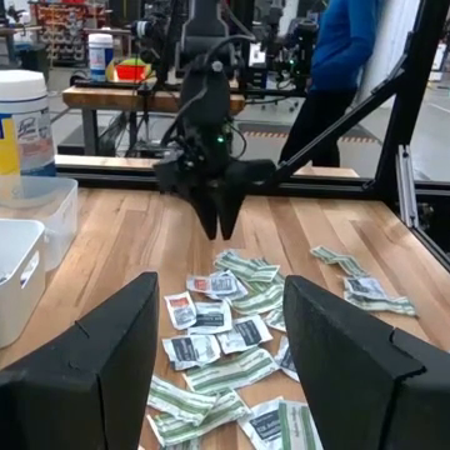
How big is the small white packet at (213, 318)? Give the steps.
Actual size ≈ 3.9 cm
Opposite edges: (196, 318), (231, 318)
Size in pixels = 231 − 196 = 35 px
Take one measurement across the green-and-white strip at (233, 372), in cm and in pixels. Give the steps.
Actual size ≈ 8.7 cm
Opposite edges: (190, 387), (272, 359)
Size in pixels = √((272 − 190)² + (387 − 359)²) = 87 px
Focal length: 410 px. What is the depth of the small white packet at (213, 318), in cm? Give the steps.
Depth = focal length × actual size ÷ size in pixels = 410 × 3.9 ÷ 35 = 45.7 cm
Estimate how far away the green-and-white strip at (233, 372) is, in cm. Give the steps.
Depth = focal length × actual size ÷ size in pixels = 410 × 8.7 ÷ 87 = 41.0 cm
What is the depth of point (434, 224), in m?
0.780
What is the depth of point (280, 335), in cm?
43.8
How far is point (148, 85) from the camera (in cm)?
173.4
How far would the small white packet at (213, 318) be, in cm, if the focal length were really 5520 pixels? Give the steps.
Depth = focal length × actual size ÷ size in pixels = 5520 × 3.9 ÷ 35 = 615.1 cm
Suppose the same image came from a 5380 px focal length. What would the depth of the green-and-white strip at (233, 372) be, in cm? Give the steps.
Depth = focal length × actual size ÷ size in pixels = 5380 × 8.7 ÷ 87 = 538.0 cm
